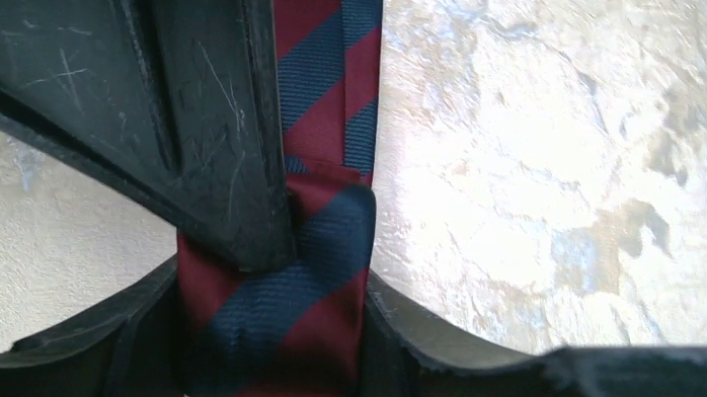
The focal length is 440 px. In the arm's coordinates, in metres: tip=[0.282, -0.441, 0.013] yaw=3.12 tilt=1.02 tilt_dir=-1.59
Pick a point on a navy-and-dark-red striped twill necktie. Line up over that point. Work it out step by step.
Navy-and-dark-red striped twill necktie: pixel (270, 356)
Spot straight below the gripper: (268, 259)
Offset right in the picture ≈ 0.003 m
Offset up in the picture ≈ -0.026 m
Picture right, in the arm's axes = (cos(yaw), sin(yaw)) = (cos(3.12), sin(3.12)) = (-1.000, 0.022)
Picture up, in the arm's axes = (-sin(yaw), cos(yaw)) = (-0.022, -1.000)
Move = offset right * picture right + offset up * picture up = 0.003 * (-1.000, 0.022) + (-0.026) * (-0.022, -1.000) = (-0.002, 0.026) m
New position = tip + move = (0.282, -0.441) + (-0.002, 0.026) = (0.280, -0.415) m
Length of the move = sqrt((-0.002)^2 + 0.026^2) = 0.026 m
Lined up to begin with (within 0.02 m)? 0.026 >= 0.02, so no
